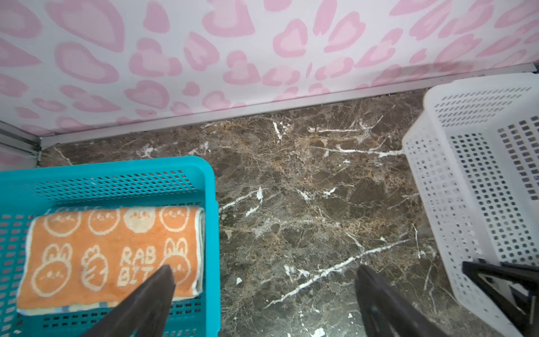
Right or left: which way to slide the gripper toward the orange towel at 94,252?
Left, judging by the image.
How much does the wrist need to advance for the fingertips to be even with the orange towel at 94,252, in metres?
About 0.145 m, forward only.
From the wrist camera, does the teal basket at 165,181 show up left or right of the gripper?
From what I can see, left.
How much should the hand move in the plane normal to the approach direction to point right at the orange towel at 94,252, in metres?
It's 0.253 m to the left and 0.147 m down.
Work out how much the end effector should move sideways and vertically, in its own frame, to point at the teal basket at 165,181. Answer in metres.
Aligning the claw with the teal basket at 165,181 in the tool frame takes 0.153 m to the left and 0.068 m down.
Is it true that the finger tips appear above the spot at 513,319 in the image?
Yes.
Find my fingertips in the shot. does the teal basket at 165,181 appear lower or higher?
The teal basket at 165,181 is higher in the shot.
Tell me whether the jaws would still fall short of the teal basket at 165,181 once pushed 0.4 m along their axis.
no
